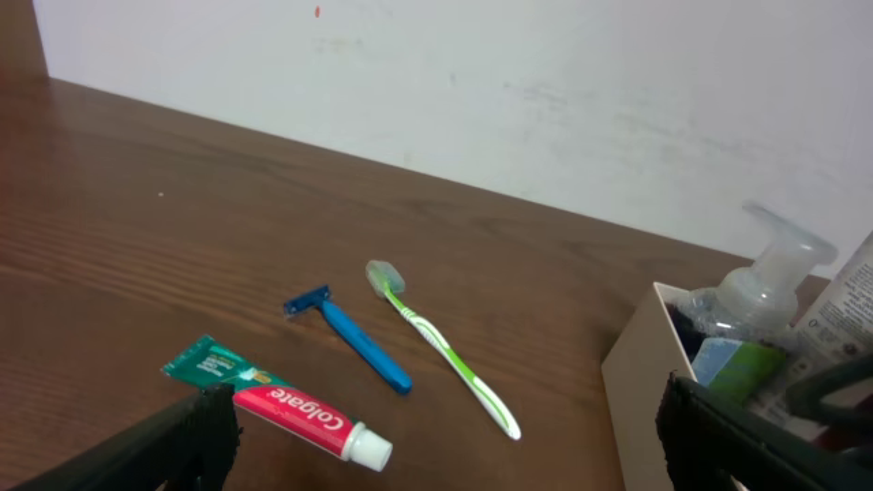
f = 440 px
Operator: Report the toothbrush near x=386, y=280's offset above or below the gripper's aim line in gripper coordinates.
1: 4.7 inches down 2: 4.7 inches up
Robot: 1
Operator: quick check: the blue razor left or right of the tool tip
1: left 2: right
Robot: 1
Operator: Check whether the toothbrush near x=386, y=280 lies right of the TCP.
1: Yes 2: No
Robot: 2
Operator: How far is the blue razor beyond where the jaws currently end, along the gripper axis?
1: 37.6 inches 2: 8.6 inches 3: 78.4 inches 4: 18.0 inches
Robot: 2
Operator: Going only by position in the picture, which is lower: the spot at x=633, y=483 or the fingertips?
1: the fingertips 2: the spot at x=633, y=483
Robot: 2
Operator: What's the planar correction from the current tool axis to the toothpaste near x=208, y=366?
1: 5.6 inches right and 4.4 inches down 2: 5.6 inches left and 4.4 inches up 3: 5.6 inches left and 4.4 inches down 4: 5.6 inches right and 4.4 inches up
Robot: 3
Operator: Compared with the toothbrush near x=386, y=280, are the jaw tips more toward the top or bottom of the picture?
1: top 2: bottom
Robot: 2
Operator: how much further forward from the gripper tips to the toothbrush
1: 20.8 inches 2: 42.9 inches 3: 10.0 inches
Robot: 3
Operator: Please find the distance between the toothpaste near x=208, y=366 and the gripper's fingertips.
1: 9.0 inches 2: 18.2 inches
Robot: 1
